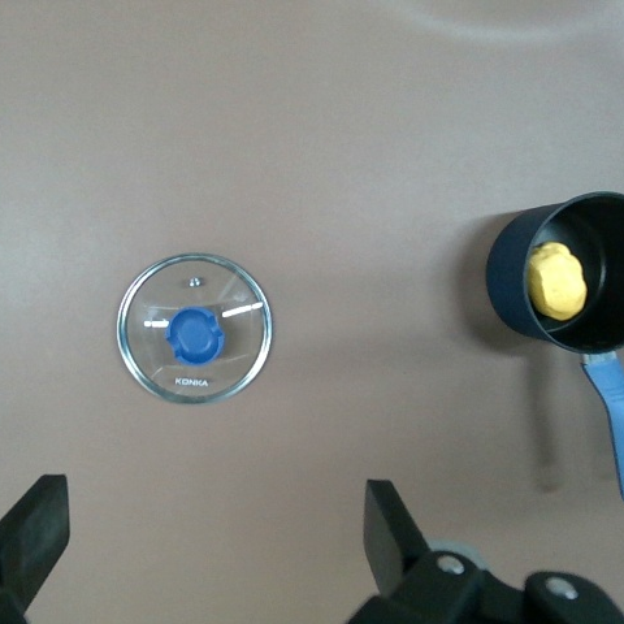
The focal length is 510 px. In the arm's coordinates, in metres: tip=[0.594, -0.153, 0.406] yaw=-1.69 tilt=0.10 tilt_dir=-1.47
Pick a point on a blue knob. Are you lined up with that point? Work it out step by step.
Blue knob: at (195, 337)
Where the gripper would land: (208, 356)
Offset right in the picture ≈ -0.011 m
Offset up in the picture ≈ 0.020 m
Picture right, in the arm's axes = (cos(yaw), sin(yaw)) = (cos(-1.69), sin(-1.69)) = (-0.119, -0.993)
Picture up, in the arm's axes = (-sin(yaw), cos(yaw)) = (0.993, -0.119)
Move = offset right × picture right + offset up × picture up = -0.011 × (-0.119, -0.993) + 0.020 × (0.993, -0.119) = (0.021, 0.009) m
New position = tip + move = (0.594, -0.153) + (0.021, 0.009) = (0.615, -0.144) m
Distance to move = √(0.021² + 0.009²) = 0.023 m
Lined up (within 0.02 m)? 0.023 ≥ 0.02, so no
